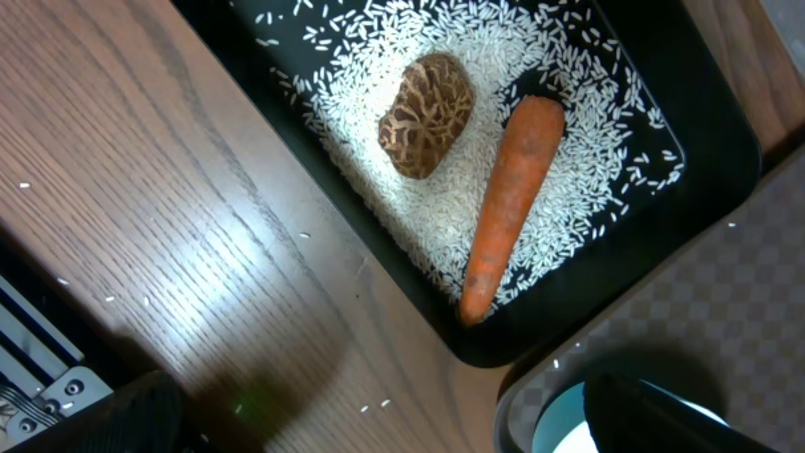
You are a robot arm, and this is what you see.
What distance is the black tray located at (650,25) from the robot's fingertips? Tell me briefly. My estimate: 23.4 cm.
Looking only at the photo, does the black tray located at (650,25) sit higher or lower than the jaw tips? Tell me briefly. In the photo, the black tray located at (650,25) appears higher than the jaw tips.
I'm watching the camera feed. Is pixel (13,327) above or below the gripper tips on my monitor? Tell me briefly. In the image, pixel (13,327) is above the gripper tips.
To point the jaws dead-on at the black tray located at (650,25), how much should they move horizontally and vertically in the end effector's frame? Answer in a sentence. You'd move 13.7 cm right and 7.5 cm up.
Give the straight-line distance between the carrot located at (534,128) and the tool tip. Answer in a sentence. Distance is 17.4 cm.
